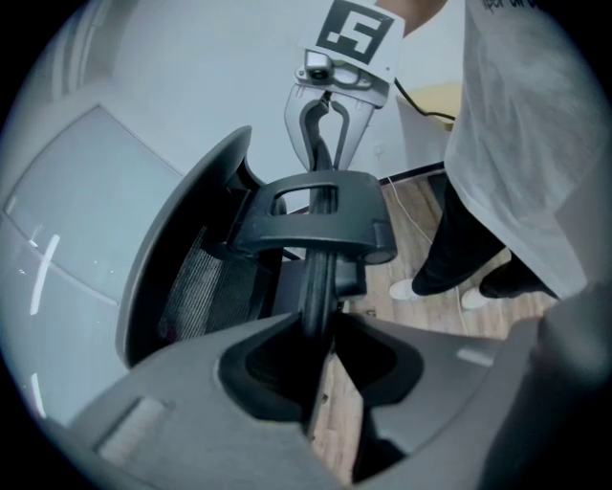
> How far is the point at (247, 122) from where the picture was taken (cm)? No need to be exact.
About 91 cm.
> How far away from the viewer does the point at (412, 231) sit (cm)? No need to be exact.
About 102 cm.
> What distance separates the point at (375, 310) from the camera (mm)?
About 946 mm.
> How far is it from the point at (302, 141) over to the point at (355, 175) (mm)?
About 91 mm.
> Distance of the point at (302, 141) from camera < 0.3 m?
Yep.
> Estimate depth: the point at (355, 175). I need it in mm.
About 121 mm.
